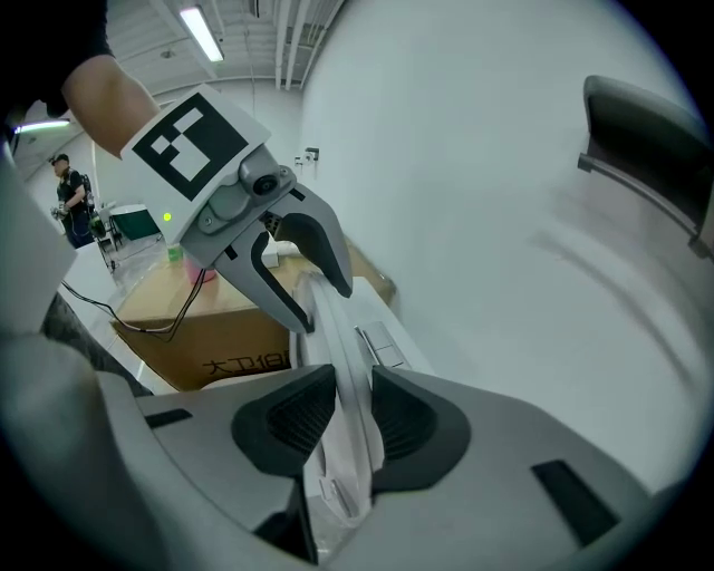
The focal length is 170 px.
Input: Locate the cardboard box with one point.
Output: 223,335
